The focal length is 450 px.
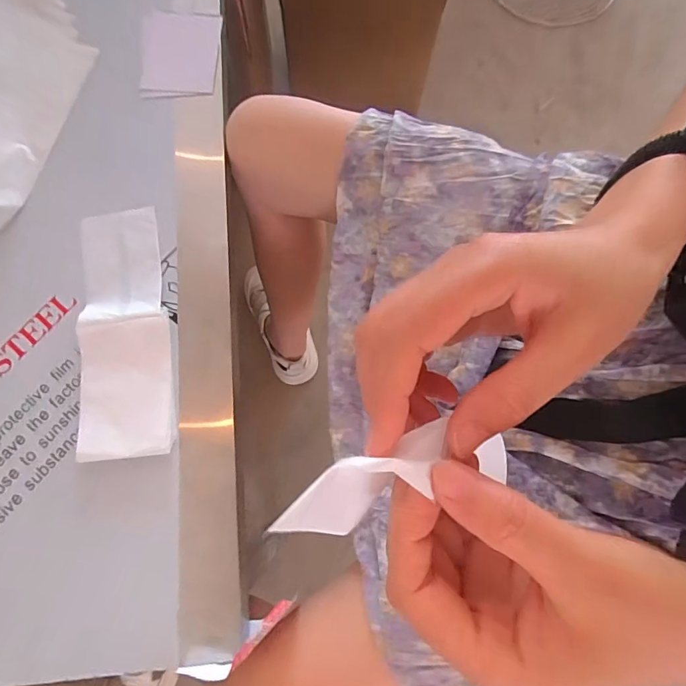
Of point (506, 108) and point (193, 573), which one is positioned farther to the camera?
point (506, 108)

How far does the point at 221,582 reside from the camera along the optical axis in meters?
0.38

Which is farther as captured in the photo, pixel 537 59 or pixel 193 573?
pixel 537 59

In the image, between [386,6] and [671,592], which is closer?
[671,592]

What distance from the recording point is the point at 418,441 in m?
0.17

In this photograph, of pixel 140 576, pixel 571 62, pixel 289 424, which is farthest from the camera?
pixel 571 62

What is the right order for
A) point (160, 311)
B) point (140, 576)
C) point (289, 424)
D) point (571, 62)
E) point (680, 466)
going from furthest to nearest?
point (571, 62) > point (289, 424) > point (160, 311) > point (140, 576) > point (680, 466)

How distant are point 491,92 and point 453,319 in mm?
1286

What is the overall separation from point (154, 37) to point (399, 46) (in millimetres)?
657

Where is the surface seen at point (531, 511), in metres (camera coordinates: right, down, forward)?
(0.061, 0.055, 0.145)

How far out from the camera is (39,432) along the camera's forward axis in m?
0.41

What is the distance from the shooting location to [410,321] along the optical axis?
0.15 m

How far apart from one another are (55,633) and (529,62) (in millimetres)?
1463

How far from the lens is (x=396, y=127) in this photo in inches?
15.80

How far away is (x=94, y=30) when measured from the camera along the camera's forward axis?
51.8 cm

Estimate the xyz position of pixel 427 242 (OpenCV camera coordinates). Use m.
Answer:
(0.074, -0.088, 0.389)

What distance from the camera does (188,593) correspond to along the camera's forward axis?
37.7 centimetres

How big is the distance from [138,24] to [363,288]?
0.42m

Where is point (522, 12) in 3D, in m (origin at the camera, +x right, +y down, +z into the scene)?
(0.492, -0.906, 1.223)

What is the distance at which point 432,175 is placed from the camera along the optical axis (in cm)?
38.3

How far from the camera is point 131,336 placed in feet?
1.38

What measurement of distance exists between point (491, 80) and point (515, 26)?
6.62 inches

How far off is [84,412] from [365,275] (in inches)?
11.35
